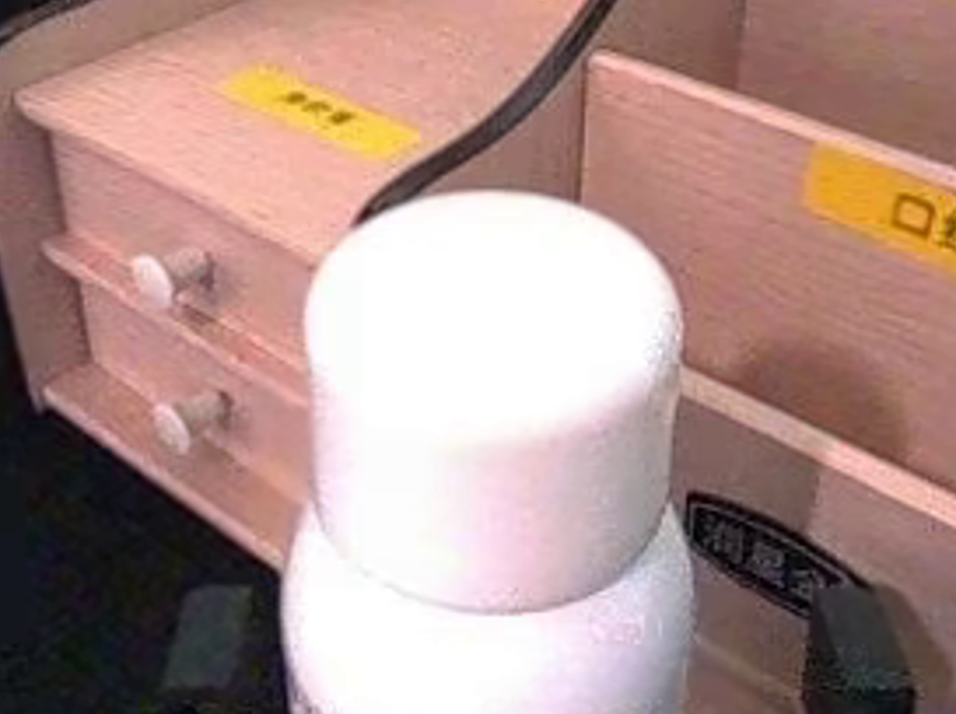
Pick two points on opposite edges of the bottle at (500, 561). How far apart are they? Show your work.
Actual span ≈ 4.1 cm
Edge pixels: (288, 571), (687, 554)
Span in the image = sqrt((687 - 288)^2 + (571 - 554)^2) = 399 px
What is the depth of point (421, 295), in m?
0.128
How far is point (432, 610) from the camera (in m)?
0.128
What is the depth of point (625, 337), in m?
0.123
